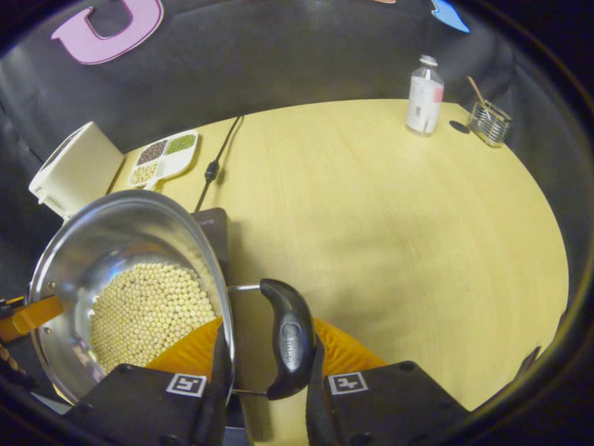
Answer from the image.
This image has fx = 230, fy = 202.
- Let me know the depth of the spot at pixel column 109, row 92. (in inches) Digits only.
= 11.0
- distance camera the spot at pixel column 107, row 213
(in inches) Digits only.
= 6.7
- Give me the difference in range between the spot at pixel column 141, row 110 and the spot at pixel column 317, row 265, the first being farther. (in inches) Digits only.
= 4.1
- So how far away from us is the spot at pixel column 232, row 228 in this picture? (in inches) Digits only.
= 12.0
